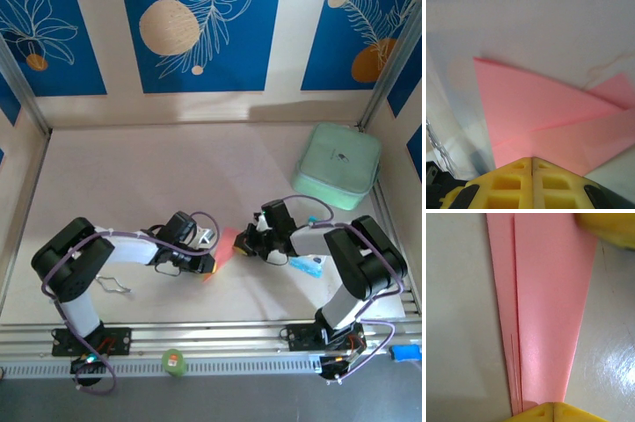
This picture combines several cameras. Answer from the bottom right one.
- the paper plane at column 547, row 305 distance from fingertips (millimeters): 49
